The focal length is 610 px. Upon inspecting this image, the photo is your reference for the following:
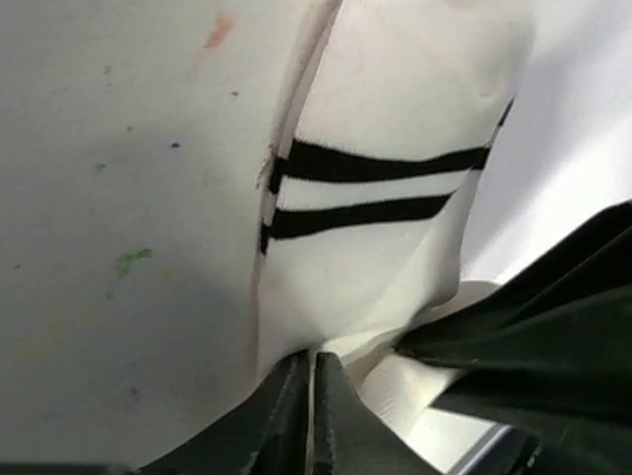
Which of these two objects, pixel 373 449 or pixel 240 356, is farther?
pixel 240 356

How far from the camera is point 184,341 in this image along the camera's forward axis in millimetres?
120

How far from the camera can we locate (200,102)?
99 mm

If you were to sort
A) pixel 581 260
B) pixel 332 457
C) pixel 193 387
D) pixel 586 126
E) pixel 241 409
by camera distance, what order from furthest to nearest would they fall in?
1. pixel 586 126
2. pixel 581 260
3. pixel 193 387
4. pixel 241 409
5. pixel 332 457

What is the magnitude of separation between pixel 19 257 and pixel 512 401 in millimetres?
120

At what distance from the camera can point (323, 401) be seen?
0.105 m

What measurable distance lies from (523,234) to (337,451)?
0.179 metres

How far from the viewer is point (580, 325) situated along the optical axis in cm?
12.6

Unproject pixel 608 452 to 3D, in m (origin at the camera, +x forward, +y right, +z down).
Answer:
(0.132, 0.067, 0.049)

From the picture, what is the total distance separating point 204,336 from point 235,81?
0.051m

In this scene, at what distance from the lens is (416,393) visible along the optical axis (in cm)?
17.2

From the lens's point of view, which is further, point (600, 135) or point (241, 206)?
point (600, 135)

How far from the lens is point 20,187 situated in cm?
8.3

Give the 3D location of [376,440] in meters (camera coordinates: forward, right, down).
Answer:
(0.087, 0.009, 0.030)

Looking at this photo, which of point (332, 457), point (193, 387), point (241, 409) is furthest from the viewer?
point (193, 387)

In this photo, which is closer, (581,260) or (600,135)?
(581,260)

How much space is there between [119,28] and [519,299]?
12.8 cm

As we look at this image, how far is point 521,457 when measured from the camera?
0.389 metres

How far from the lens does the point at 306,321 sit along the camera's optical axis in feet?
0.470

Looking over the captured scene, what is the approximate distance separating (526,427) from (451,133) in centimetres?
7.7

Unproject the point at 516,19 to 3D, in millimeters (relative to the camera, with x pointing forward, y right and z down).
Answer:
(136, 44, -48)

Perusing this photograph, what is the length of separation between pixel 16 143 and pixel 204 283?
46 mm

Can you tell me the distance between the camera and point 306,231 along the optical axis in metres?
0.129
